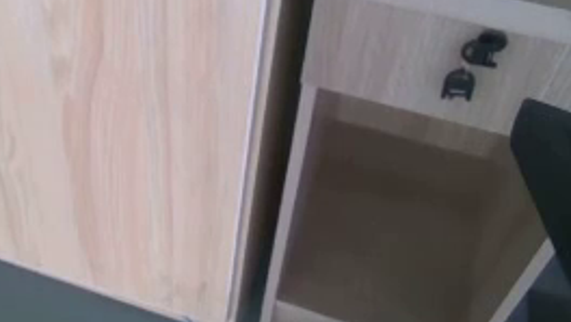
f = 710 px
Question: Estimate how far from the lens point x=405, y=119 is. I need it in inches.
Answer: About 46.7 in.

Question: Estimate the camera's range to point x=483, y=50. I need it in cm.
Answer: About 58.6 cm from the camera.

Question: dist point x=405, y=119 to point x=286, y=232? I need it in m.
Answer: Around 0.383 m.

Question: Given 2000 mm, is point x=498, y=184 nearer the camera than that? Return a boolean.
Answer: True

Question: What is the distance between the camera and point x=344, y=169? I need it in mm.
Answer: It's 1177 mm away.

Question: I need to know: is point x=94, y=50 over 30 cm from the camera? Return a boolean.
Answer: True

